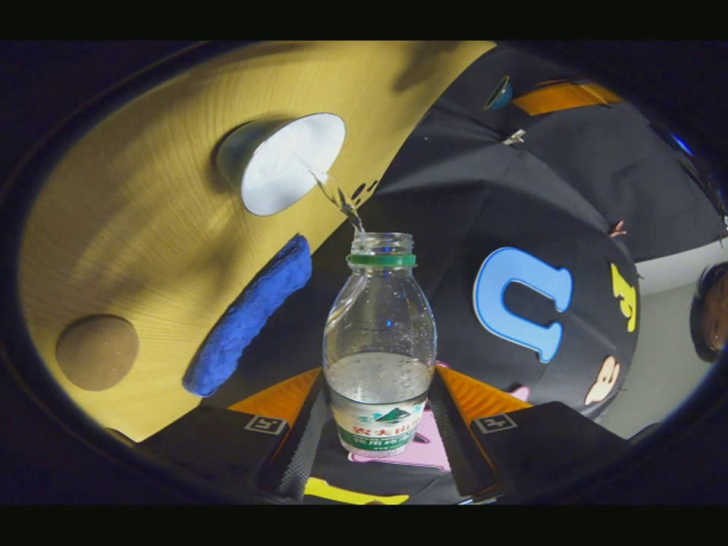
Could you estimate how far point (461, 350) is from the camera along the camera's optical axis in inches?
17.01

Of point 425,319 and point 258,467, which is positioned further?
point 425,319

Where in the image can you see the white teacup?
[282, 162]

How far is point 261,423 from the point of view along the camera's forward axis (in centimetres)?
6.9

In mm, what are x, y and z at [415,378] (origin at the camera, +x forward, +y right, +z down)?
(109, 25, 57)

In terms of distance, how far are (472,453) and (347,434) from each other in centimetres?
8.6

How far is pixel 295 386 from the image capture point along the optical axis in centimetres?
11.3

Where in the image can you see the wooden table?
[142, 227]

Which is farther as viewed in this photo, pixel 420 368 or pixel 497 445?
pixel 420 368

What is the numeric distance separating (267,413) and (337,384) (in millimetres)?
41

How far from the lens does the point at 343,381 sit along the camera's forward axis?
0.364 ft

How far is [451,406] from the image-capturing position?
9.1 cm

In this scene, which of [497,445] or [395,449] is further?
[395,449]

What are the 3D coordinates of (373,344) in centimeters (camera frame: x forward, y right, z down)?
(10.9, 0.4, 3.7)

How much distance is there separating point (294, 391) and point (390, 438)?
0.209 ft

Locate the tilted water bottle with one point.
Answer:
(379, 334)

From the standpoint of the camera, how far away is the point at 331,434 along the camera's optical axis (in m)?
0.335

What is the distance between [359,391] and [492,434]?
6.7cm

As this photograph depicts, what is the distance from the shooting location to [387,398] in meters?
0.105

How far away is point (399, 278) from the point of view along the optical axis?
116mm
